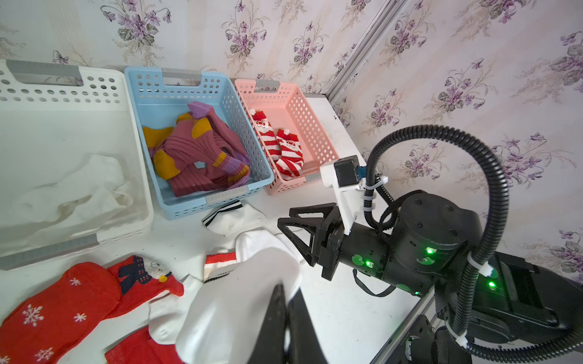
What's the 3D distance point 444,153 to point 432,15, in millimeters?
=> 374 millimeters
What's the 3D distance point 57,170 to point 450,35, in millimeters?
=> 932 millimeters
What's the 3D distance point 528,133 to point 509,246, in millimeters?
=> 279 millimeters
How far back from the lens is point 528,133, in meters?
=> 0.489 meters
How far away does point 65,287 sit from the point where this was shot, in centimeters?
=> 26.9 centimeters
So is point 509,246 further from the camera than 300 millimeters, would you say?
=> yep
